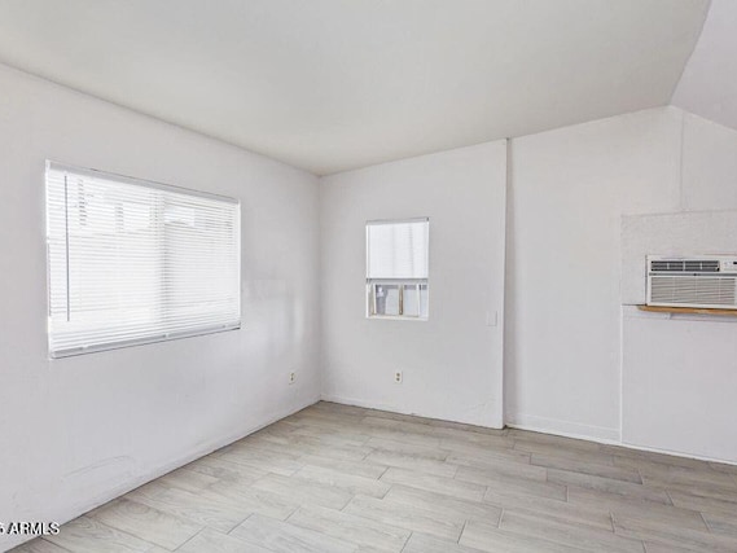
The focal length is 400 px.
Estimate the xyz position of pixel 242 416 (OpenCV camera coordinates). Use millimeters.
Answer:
(-1074, 1204, 3486)

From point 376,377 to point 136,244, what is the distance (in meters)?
2.53

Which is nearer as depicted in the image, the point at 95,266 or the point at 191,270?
the point at 95,266

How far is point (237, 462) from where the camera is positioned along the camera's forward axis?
3017 mm

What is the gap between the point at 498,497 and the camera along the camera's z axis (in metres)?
2.50

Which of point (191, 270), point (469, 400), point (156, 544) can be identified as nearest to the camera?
point (156, 544)

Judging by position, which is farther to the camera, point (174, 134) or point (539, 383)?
point (539, 383)

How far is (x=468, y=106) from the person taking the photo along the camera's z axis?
111 inches

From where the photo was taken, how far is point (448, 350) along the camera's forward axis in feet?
12.5

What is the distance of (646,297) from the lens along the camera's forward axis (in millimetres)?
3030

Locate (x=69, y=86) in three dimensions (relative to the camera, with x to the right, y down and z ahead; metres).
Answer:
(-1.67, -1.07, 2.31)

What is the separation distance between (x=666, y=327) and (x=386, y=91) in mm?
2783

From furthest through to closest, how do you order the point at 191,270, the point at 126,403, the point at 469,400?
1. the point at 469,400
2. the point at 191,270
3. the point at 126,403

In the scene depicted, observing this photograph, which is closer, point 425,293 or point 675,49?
point 675,49

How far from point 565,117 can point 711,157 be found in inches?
42.9

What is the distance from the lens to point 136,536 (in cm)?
219

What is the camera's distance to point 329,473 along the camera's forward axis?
9.33 ft

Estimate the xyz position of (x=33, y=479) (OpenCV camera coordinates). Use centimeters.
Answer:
(-176, 107, 217)

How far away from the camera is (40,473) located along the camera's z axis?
86.7 inches

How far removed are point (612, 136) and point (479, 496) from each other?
295cm

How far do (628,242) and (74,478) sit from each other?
410 cm

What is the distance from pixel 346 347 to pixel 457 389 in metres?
1.26

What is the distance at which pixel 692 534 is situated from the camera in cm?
212
